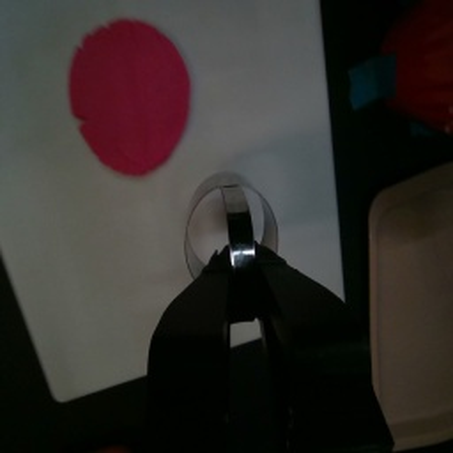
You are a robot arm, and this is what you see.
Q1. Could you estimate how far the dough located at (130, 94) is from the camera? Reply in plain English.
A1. From the viewpoint of this photo, the dough located at (130, 94) is 185 mm away.

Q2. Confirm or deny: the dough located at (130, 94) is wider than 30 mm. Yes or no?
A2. yes

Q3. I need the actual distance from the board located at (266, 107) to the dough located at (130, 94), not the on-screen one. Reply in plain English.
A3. Between the board located at (266, 107) and the dough located at (130, 94), the distance is 94 mm.

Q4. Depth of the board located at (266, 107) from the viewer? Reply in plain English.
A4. The photo places the board located at (266, 107) at a depth of 198 mm.

